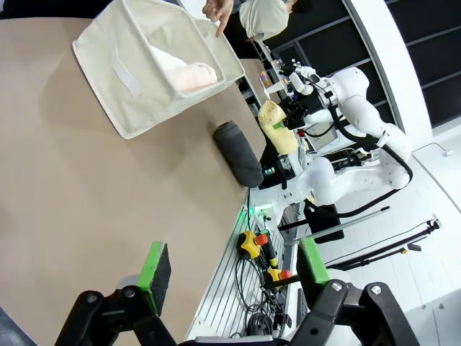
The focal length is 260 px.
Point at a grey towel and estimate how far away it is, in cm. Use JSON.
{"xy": [239, 153], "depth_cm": 72.7}
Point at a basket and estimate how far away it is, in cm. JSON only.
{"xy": [123, 72], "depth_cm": 36.3}
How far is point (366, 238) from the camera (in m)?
2.771
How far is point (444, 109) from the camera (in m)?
3.341
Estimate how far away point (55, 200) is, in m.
0.272
